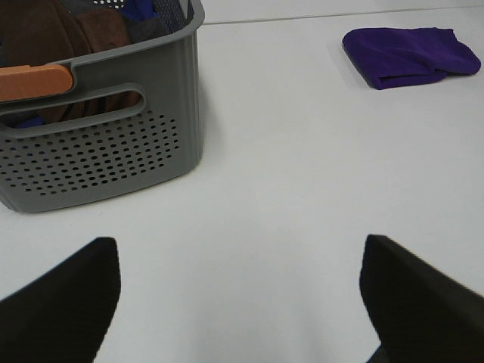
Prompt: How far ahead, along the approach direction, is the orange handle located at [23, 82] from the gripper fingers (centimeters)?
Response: approximately 18.1cm

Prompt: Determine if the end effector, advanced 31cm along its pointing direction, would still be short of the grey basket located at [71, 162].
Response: no

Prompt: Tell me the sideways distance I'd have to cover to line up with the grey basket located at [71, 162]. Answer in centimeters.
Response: left 16.0cm

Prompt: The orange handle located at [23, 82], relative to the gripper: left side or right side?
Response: left

